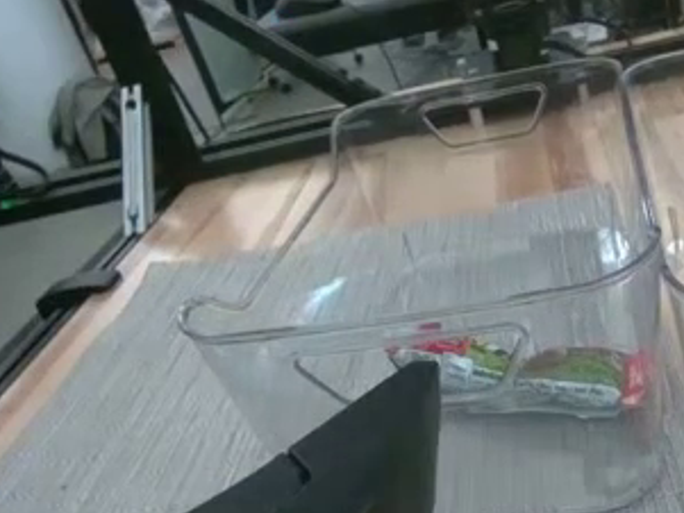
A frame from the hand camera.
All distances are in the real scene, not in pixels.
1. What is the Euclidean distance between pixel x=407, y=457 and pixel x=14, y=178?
Approximately 0.91 metres.
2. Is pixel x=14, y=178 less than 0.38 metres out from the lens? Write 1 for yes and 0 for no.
0
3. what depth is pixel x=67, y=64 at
About 4.01 metres from the camera.
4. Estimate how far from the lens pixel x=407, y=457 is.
Looks like 0.08 metres.
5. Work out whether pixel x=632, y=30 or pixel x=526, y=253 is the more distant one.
Farther: pixel x=632, y=30
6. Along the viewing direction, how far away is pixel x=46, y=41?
Estimated at 3.95 metres.
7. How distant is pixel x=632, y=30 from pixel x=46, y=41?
Somewhere around 3.65 metres.
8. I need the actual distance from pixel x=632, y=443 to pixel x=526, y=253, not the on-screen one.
~0.19 metres
